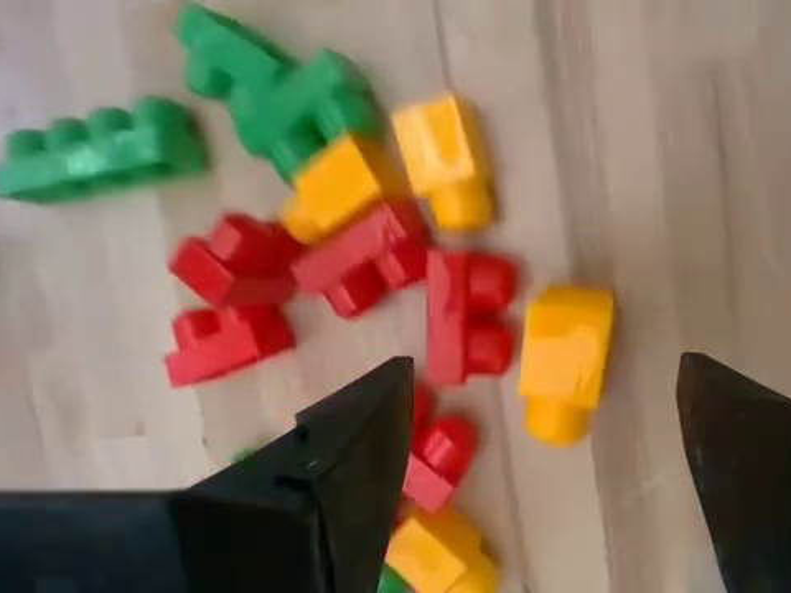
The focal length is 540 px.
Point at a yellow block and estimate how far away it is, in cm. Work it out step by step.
Position in the image: (567, 356)
Edges: (555, 445), (573, 285)
Span in the image = sqrt((573 - 555)**2 + (445 - 285)**2) = 161 px
True span ~ 6.6 cm
Depth = focal length * true span / span in the image = 540 * 6.6 / 161 = 22.1 cm
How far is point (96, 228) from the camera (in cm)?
33.3
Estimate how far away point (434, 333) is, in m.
0.252
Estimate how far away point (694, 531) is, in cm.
26.1
